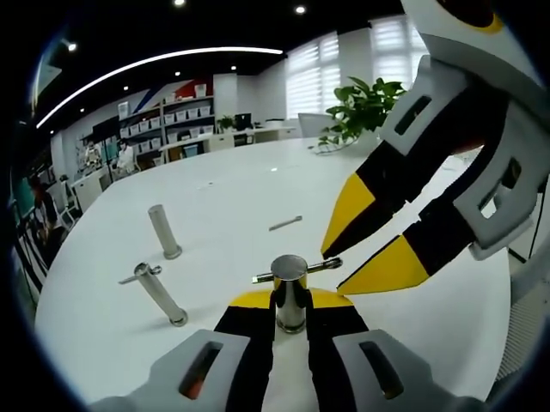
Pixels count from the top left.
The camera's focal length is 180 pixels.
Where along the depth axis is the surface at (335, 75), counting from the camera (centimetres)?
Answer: about 250.4 centimetres
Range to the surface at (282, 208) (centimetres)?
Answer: about 29.3 centimetres
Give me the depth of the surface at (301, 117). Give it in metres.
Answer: about 1.263 metres
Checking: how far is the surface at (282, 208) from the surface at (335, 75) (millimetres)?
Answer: about 3363 millimetres
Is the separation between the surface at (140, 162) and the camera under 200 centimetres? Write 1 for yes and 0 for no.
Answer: 0
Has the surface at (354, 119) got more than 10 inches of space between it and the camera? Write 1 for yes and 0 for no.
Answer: 1
